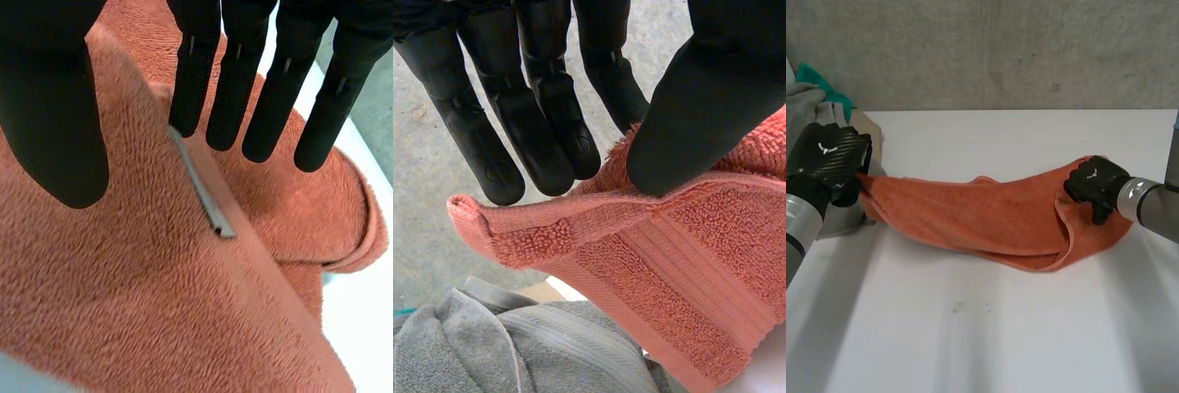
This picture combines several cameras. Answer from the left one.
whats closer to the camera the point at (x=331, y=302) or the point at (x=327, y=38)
The point at (x=331, y=302)

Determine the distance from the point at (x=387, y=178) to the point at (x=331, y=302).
34.7 cm

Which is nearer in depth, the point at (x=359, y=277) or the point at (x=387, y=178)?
The point at (x=359, y=277)

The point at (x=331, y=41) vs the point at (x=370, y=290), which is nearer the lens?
The point at (x=370, y=290)

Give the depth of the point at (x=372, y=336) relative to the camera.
25.1 cm

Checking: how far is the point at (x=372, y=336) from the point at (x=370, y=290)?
4.7 cm

